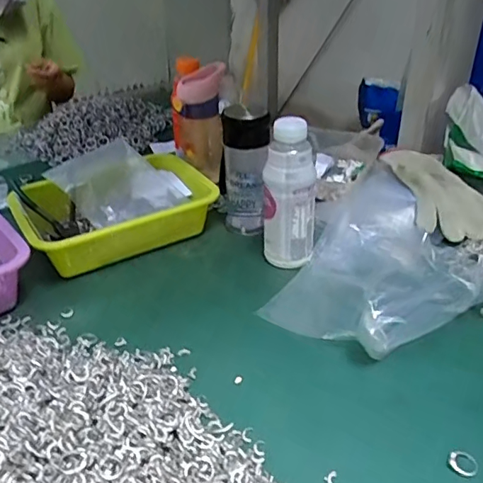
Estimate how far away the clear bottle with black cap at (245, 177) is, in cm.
74.7
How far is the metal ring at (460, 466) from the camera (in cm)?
44.1
